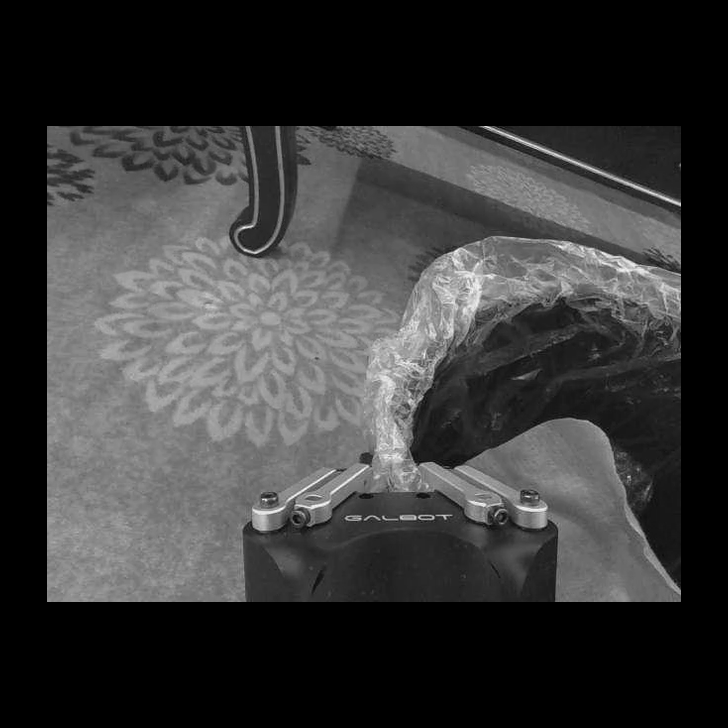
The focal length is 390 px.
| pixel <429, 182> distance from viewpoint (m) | 1.164 |
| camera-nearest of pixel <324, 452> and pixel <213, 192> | pixel <324, 452> |
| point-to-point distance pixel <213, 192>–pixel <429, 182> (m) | 0.648 |
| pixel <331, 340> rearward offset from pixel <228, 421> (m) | 0.140 |
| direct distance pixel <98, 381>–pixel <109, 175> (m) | 0.492 |
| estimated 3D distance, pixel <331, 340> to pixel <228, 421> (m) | 0.216 |
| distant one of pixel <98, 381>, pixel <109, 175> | pixel <109, 175> |
